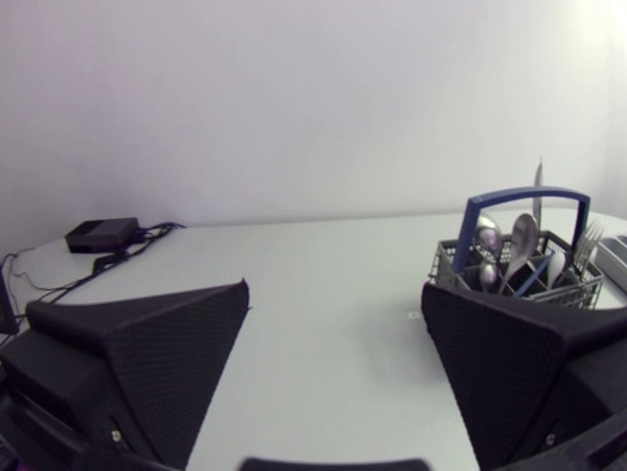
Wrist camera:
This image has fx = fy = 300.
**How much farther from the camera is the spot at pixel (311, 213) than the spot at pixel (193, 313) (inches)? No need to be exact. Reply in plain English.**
Compared with the spot at pixel (193, 313), the spot at pixel (311, 213) is farther from the lens by 28 in.

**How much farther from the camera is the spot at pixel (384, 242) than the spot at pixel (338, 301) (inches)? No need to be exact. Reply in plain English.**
Compared with the spot at pixel (338, 301), the spot at pixel (384, 242) is farther from the lens by 6 in.

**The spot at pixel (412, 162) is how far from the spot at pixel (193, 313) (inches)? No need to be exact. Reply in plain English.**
Between the spot at pixel (193, 313) and the spot at pixel (412, 162), the distance is 29 in.

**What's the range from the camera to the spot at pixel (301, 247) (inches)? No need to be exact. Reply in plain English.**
Seen from the camera, the spot at pixel (301, 247) lies at a depth of 26 in.

